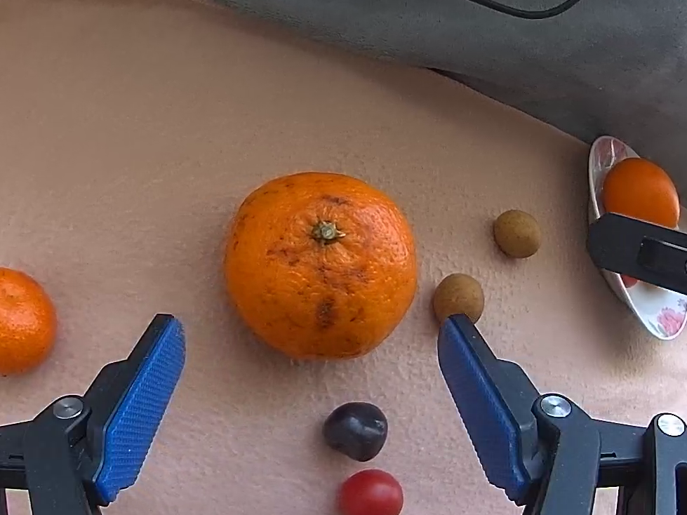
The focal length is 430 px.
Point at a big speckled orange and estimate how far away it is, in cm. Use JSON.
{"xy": [321, 292], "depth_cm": 13.3}
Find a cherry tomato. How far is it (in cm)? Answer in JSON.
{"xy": [372, 492], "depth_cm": 13.6}
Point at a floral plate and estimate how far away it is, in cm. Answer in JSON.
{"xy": [664, 311], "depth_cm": 26.0}
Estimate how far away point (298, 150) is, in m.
0.205
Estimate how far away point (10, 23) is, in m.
0.167
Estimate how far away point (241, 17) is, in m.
0.226
